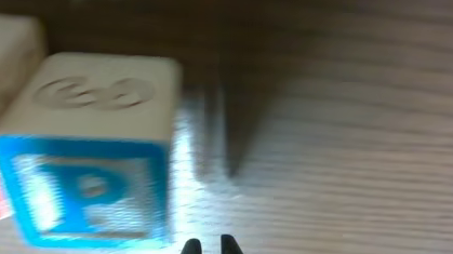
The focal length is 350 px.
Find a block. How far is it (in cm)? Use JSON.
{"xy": [82, 132], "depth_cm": 5.8}
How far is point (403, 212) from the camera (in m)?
0.115
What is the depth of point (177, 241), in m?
0.123
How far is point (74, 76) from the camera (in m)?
0.071
